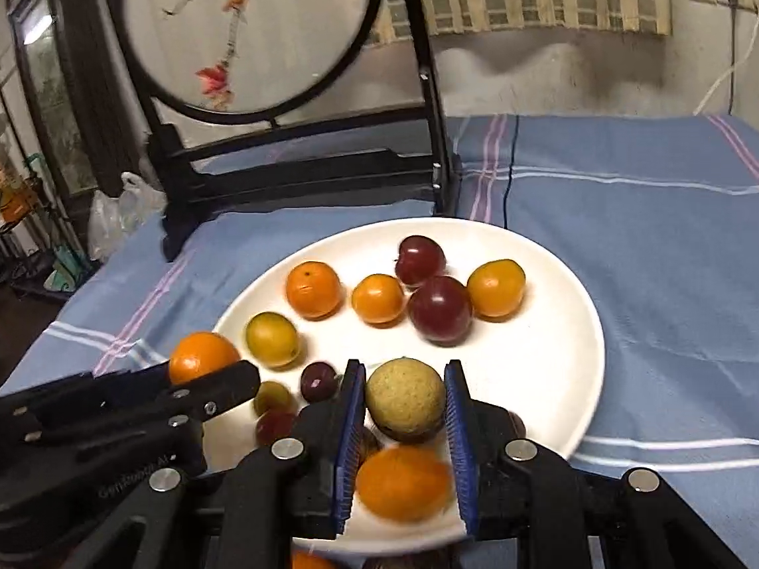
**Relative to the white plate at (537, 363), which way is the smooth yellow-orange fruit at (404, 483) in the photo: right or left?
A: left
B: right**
A

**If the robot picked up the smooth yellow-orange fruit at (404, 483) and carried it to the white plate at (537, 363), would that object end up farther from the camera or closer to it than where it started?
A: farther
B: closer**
A

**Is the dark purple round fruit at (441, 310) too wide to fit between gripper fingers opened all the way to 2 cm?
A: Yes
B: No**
A

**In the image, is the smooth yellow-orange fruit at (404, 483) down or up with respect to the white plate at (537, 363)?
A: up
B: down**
B

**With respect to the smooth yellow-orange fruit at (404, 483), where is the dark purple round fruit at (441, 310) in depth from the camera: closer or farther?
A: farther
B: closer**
A

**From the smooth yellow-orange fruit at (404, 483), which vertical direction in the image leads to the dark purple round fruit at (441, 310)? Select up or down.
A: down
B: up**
B

